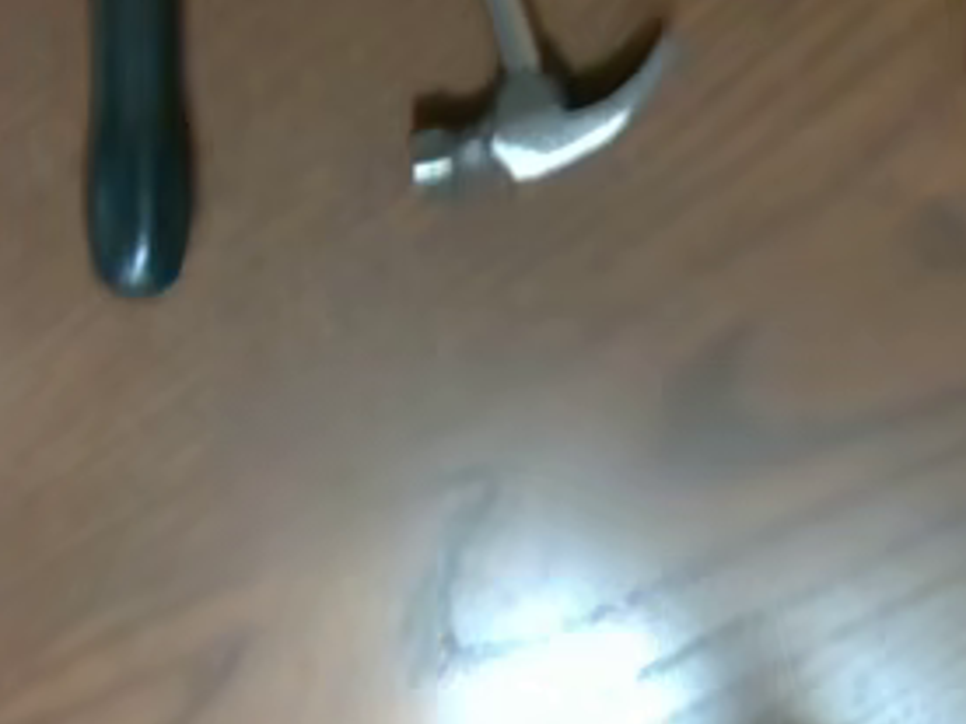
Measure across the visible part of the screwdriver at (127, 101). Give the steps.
Actual span ~ 1.9 cm
Endpoints: (92, 101), (183, 101)
Span in pixels = 183 - 92 = 91 px
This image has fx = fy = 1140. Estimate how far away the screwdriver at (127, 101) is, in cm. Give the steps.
Distance = focal length * actual span / span in pixels = 1140 * 1.9 / 91 = 23.8 cm
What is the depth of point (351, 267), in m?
0.278
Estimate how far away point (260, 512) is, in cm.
29.9
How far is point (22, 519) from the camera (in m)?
0.297
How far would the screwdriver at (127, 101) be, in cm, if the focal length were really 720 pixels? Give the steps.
Distance = focal length * actual span / span in pixels = 720 * 1.9 / 91 = 15.0 cm
